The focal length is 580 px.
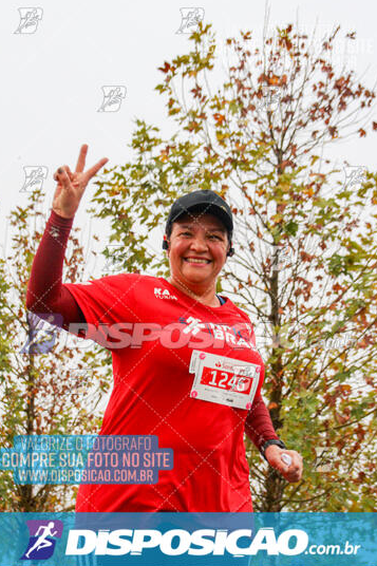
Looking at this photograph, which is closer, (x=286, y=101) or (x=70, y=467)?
(x=286, y=101)

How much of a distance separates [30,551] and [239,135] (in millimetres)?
7000

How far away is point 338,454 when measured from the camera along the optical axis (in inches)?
183

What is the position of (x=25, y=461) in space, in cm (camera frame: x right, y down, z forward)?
(-221, 244, 791)

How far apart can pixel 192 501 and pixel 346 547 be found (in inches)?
157

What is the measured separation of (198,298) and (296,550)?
2.29 metres

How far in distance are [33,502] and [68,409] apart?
2.01 m

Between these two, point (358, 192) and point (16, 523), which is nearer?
point (358, 192)

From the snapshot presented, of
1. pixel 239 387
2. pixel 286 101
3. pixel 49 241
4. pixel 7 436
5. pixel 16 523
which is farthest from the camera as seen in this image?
pixel 16 523

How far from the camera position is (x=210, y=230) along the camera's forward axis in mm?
2420

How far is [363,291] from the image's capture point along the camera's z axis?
14.5 feet

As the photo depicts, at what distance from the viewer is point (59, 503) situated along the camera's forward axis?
8842 mm

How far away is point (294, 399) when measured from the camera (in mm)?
4337

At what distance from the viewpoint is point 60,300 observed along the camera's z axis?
1.89m

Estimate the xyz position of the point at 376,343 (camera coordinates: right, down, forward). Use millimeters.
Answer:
(1525, 492, 4709)

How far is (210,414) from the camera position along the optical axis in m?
2.09

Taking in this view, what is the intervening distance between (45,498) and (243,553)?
7193 millimetres

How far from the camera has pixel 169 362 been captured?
207cm

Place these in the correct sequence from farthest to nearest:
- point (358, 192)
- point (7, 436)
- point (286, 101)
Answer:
point (7, 436), point (286, 101), point (358, 192)

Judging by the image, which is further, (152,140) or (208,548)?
(152,140)

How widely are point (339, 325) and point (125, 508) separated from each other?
2.85 meters

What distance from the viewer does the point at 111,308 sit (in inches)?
81.1

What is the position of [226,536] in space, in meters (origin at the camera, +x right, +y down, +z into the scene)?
(0.14, 0.91, 2.08)
